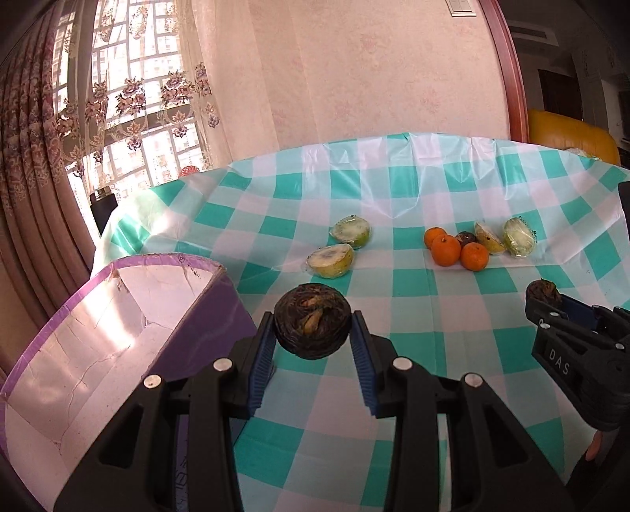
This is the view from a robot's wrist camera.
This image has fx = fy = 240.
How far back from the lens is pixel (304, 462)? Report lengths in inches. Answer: 5.3 inches
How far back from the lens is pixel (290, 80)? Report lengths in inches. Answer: 31.1 inches
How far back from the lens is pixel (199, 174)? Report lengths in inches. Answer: 16.2 inches
